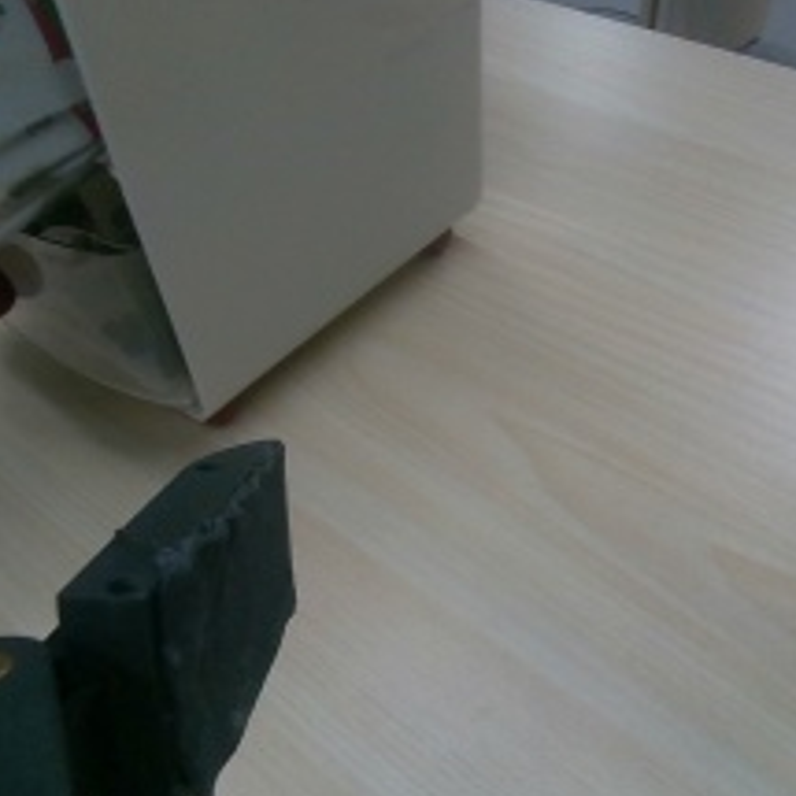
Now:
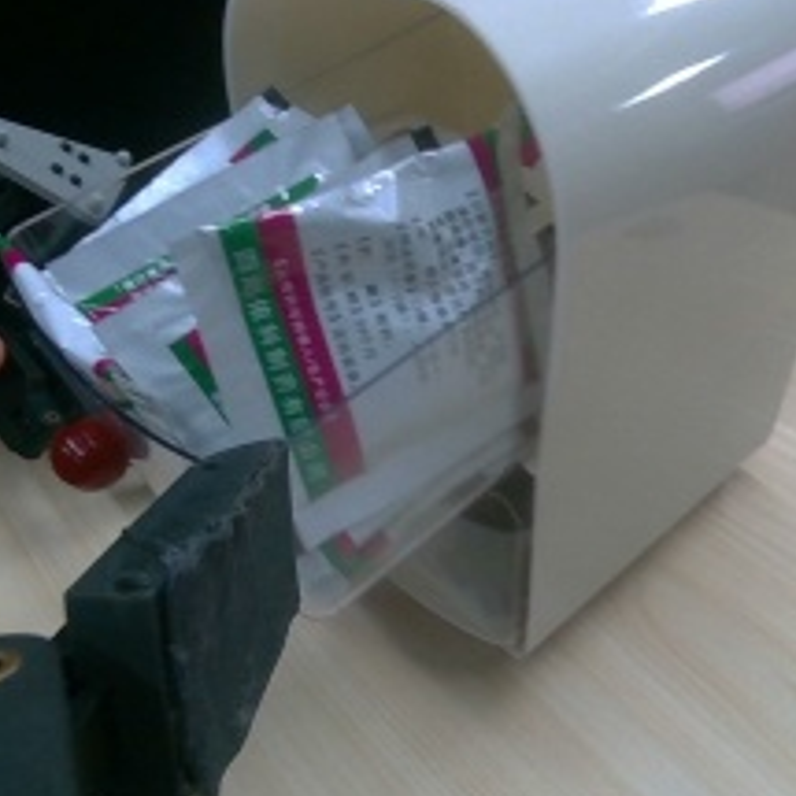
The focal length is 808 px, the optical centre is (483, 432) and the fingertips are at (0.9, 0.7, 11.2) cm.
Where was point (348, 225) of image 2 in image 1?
out of view
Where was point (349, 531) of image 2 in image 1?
out of view
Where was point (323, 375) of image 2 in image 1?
out of view
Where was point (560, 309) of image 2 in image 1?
out of view
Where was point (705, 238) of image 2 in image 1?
out of view
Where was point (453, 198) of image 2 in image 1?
out of view
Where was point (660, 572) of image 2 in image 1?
[370, 336]
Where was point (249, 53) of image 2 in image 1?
out of view
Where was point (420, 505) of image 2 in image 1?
out of view
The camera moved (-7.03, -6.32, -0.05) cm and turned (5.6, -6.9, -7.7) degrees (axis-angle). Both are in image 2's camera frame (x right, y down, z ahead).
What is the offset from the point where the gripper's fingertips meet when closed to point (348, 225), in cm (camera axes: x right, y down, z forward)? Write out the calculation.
Same point in image 1: out of view, so can't triangulate
Depth by eye ≈ 14.9 cm
Right of the camera = (x - centre x) · depth / focal length = (348 - 483) · 14.9 / 808 = -2.5 cm
Down from the camera = (y - centre y) · depth / focal length = (225 - 432) · 14.9 / 808 = -3.8 cm
From the fingertips = (right, down, depth) - fingertips = (-2.5, -3.8, 14.9) - (0.9, 0.7, 11.2) = (-3.4, -4.5, 3.7) cm
Would the fingertips close on that exact spot? no
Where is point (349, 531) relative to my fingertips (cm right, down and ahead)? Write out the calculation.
Same point in image 1: out of view, so can't triangulate
Depth by eye ≈ 17.7 cm
Right of the camera = (x - centre x) · depth / focal length = (349 - 483) · 17.7 / 808 = -2.9 cm
Down from the camera = (y - centre y) · depth / focal length = (531 - 432) · 17.7 / 808 = 2.2 cm
From the fingertips = (right, down, depth) - fingertips = (-2.9, 2.2, 17.7) - (0.9, 0.7, 11.2) = (-3.8, 1.5, 6.5) cm
Would the fingertips close on that exact spot? no
